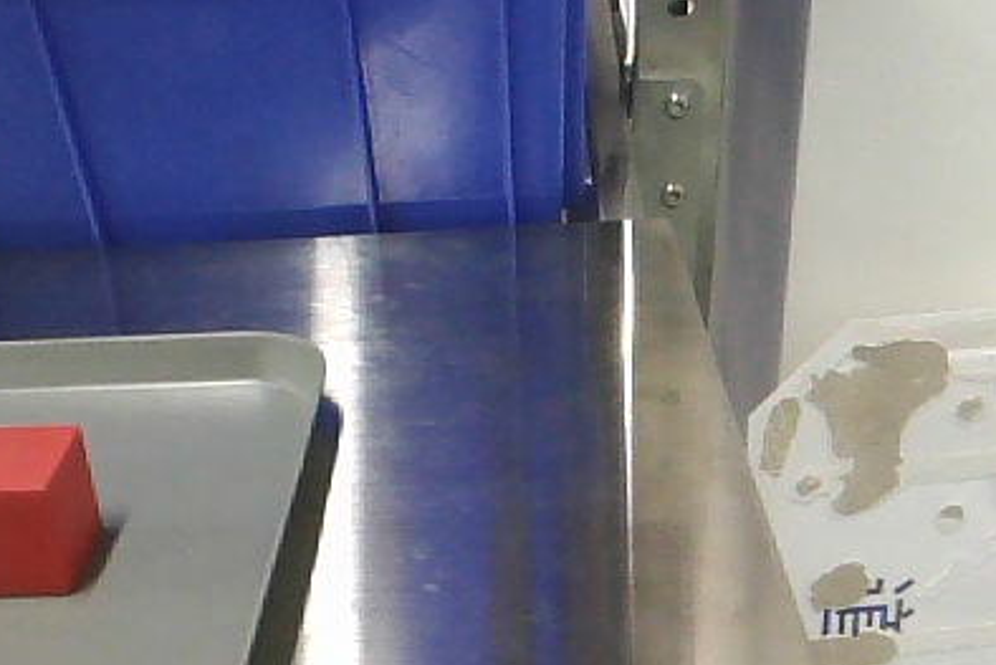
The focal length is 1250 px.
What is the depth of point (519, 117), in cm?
55.8
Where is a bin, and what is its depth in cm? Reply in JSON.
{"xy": [142, 79], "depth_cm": 55.1}
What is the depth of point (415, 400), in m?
0.423
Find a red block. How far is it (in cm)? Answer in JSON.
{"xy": [6, 499], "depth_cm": 32.8}
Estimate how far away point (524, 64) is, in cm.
54.2
